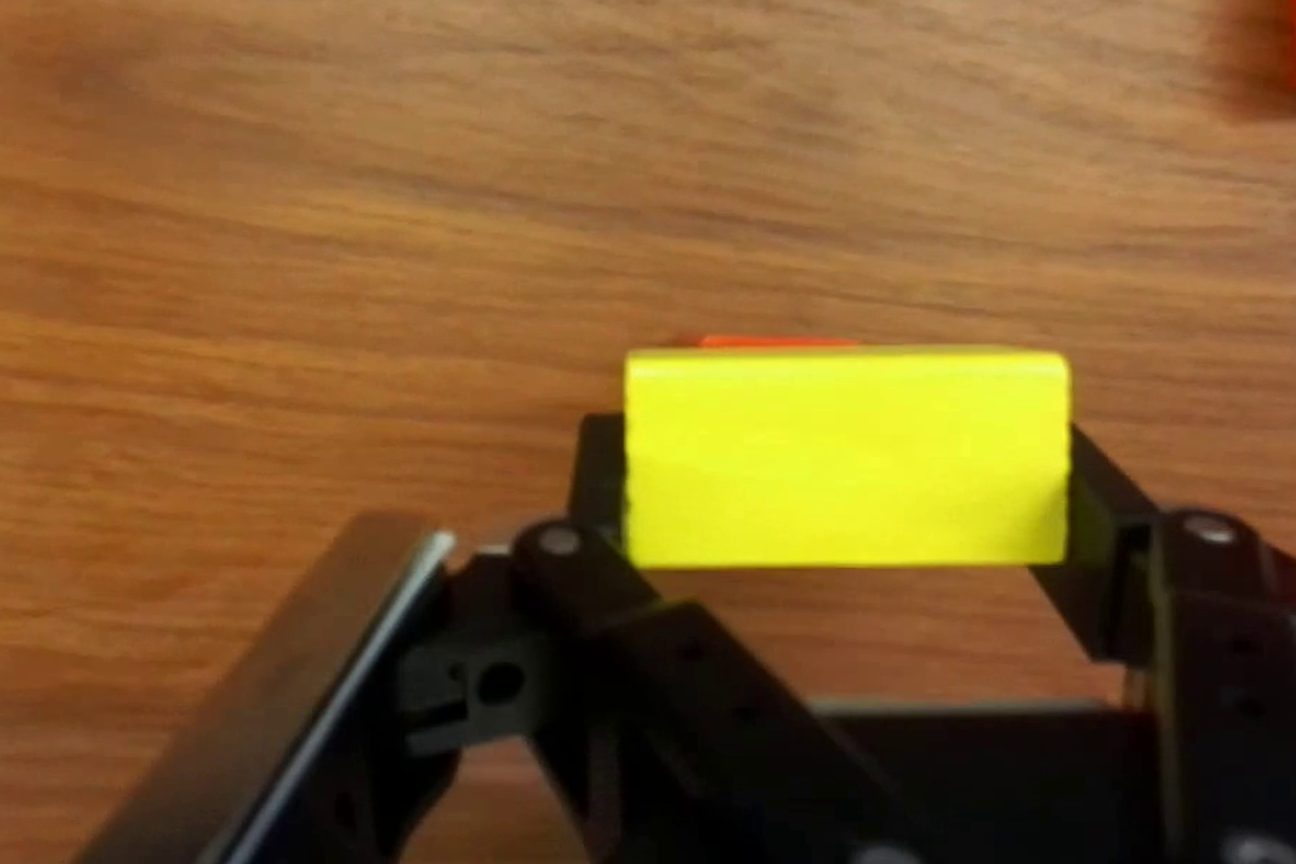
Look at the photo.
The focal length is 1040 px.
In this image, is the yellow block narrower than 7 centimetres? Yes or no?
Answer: Yes
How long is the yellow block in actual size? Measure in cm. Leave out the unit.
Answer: 6.1
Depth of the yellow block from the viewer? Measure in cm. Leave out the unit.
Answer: 14.2
